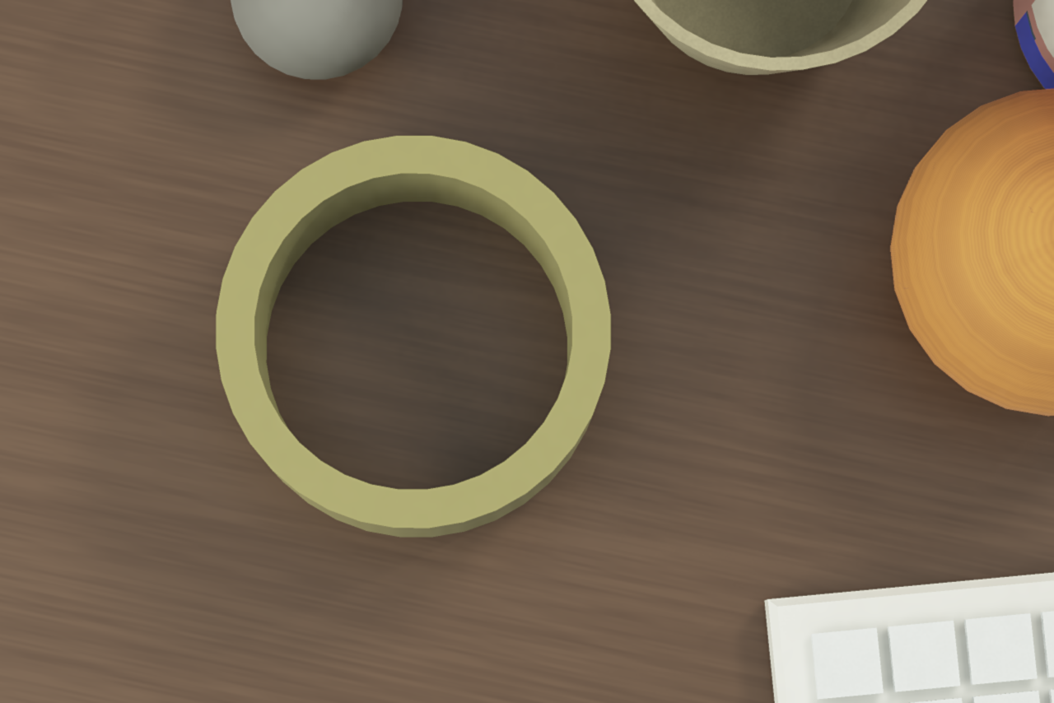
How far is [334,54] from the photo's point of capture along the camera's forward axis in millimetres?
861

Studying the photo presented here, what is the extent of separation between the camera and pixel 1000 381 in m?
0.836

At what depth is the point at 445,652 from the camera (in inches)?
34.62

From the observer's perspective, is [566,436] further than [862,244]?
No

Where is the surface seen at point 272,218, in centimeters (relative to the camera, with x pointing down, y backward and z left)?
(-3.2, -84.1, 6.1)

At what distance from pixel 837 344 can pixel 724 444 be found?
1.51 inches

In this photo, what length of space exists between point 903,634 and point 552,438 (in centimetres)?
10.3

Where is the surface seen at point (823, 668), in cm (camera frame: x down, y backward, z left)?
(7.8, -86.3, -7.3)

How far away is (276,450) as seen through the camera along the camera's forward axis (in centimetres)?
83.6

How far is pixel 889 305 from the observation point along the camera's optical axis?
88.9cm

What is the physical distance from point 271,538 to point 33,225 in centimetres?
9.9

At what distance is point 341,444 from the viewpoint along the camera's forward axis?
884 millimetres

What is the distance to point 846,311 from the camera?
88.9cm

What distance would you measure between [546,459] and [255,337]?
2.98 inches

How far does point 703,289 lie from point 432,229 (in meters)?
0.070

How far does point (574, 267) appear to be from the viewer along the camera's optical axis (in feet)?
2.758

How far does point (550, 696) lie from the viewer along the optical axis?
879 mm

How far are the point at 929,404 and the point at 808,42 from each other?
97mm

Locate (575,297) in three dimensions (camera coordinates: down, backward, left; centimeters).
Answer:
(-1.3, -84.0, -1.1)
